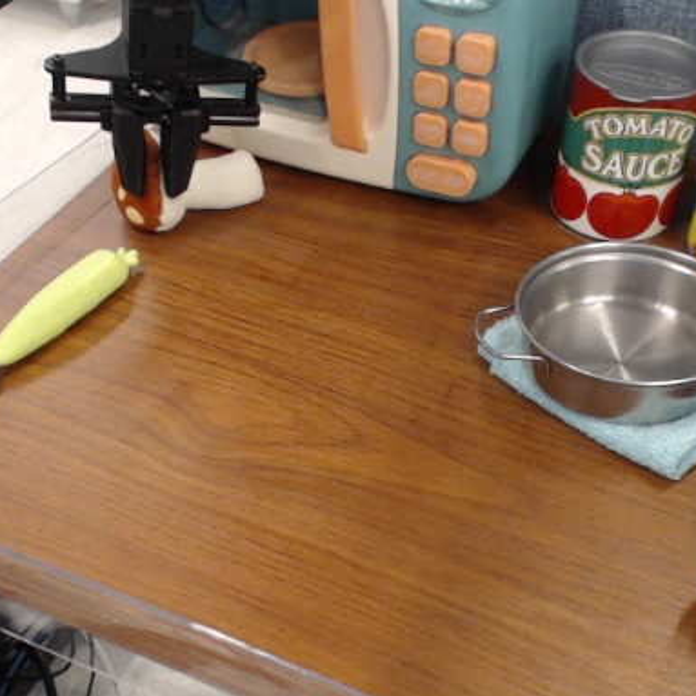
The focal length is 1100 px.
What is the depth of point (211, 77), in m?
0.529
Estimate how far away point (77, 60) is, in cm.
51.6
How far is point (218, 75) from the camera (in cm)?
53.1
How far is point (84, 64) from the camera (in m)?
0.516
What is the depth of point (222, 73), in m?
0.533
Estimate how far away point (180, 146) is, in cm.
54.5
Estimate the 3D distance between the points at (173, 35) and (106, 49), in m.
0.044
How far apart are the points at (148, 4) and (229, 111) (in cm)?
7.6
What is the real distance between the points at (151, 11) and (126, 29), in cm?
3.1
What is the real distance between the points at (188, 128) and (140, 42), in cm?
4.9
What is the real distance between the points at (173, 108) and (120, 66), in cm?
3.2
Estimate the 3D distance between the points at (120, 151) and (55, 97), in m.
0.039
